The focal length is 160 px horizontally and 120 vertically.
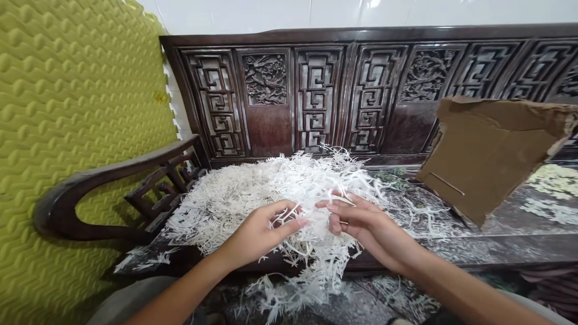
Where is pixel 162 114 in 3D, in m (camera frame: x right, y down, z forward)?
(-0.473, -0.235, 0.582)

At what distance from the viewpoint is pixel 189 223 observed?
446 mm

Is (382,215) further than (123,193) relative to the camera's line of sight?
No

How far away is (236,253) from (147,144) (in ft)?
1.897

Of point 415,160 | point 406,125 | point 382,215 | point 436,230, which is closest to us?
point 382,215

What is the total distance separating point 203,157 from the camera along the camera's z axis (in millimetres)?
706

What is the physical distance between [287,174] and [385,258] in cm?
41.7

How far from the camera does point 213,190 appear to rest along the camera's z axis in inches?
22.48

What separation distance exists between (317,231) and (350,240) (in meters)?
0.093

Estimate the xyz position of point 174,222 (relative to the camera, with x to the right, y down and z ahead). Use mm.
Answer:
(-332, 230, 446)

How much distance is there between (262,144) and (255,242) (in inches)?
21.89

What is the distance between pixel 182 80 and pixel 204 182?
1.607 feet

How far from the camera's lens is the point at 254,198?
0.511m

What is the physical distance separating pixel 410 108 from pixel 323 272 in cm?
77.1

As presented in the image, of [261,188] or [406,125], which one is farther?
[406,125]

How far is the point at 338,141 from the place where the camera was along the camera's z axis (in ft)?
2.294

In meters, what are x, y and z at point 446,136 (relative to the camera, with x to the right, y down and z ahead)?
(0.509, -0.112, 0.533)

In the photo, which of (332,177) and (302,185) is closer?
(302,185)

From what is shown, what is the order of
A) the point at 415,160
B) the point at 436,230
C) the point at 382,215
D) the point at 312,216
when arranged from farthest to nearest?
the point at 415,160 > the point at 436,230 > the point at 312,216 > the point at 382,215

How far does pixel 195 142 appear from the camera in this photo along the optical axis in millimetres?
636

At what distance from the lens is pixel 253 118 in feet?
2.077

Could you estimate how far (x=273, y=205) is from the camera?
0.780ft

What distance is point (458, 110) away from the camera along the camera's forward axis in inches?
18.36
